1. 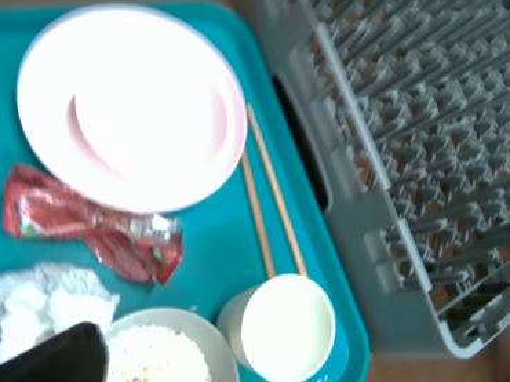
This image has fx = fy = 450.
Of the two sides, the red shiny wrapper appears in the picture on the left.
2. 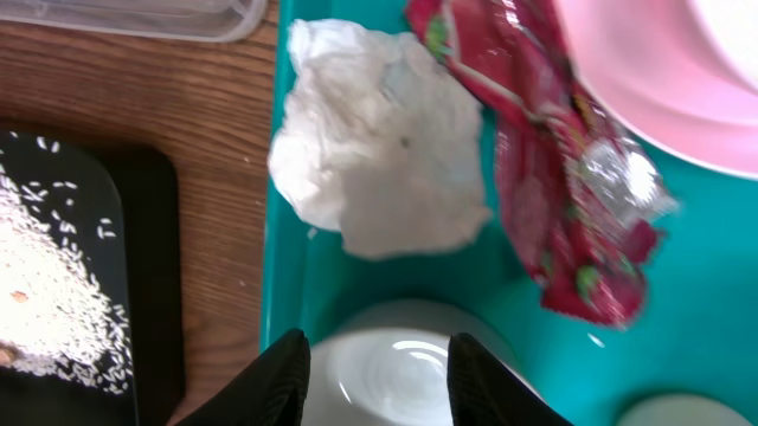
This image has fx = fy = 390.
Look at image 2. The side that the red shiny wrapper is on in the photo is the right.
